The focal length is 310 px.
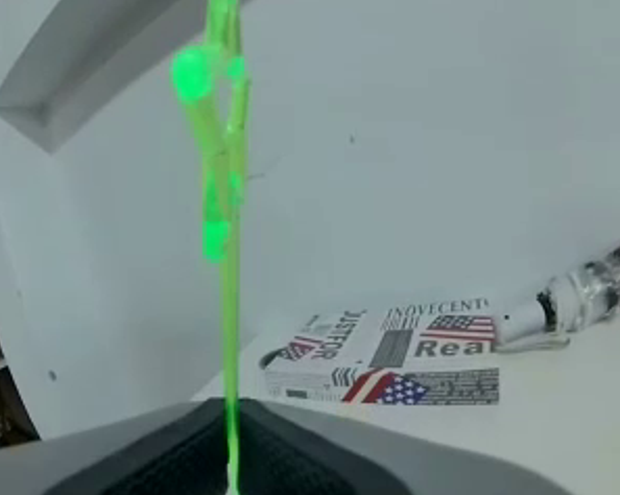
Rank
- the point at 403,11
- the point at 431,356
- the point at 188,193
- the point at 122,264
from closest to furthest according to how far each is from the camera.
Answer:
the point at 431,356 → the point at 403,11 → the point at 188,193 → the point at 122,264

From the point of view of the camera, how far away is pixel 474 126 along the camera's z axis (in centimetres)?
40.9

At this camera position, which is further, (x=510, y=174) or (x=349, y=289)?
(x=349, y=289)

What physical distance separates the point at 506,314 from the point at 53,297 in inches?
35.98

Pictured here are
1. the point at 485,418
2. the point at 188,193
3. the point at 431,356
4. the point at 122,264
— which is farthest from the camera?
the point at 122,264

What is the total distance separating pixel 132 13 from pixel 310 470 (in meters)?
0.796

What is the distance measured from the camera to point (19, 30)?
0.417 m

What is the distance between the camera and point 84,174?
0.645m

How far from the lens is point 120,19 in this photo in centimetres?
51.2

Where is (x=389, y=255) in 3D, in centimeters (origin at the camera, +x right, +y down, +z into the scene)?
(11.8, 1.2, 47.6)

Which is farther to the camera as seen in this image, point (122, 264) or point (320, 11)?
point (122, 264)

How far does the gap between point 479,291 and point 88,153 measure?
2.781ft

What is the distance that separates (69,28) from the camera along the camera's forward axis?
0.453 meters

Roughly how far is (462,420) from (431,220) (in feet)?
0.882

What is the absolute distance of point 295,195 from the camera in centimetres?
50.3

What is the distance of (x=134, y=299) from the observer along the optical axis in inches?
26.39

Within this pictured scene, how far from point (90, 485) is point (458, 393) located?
12.40 inches

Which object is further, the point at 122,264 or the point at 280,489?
the point at 122,264

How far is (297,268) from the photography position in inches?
20.79

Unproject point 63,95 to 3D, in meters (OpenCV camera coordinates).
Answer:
(-0.628, -0.418, 0.618)

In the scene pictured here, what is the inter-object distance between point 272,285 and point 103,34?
0.675 meters

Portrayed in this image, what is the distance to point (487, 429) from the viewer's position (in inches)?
9.53

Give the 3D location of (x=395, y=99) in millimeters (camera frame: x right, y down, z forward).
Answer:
(126, -206, 430)
